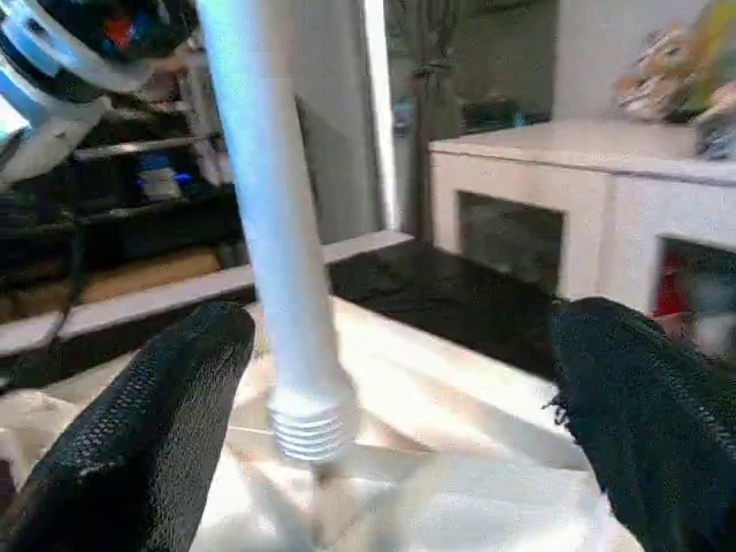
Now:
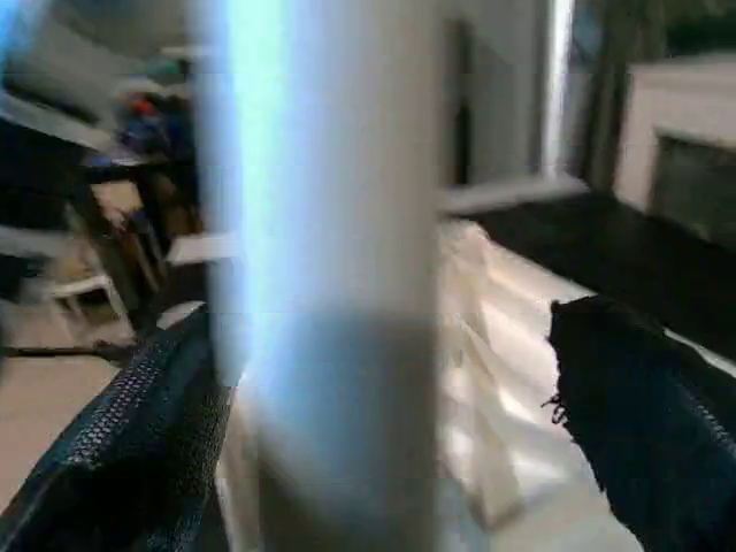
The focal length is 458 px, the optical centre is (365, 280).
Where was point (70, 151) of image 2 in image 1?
out of view
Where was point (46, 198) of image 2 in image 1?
out of view
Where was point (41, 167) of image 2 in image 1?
out of view
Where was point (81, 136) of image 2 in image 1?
out of view
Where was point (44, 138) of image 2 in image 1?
out of view
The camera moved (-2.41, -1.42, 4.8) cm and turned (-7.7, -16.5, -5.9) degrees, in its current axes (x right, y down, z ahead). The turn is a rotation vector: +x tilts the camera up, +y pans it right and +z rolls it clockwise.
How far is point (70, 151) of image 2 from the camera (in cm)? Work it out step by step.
In image 1: out of view, so can't triangulate
Estimated depth ~ 18.9 cm
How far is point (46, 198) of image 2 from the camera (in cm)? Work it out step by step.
In image 1: out of view, so can't triangulate
Estimated depth ~ 19.7 cm
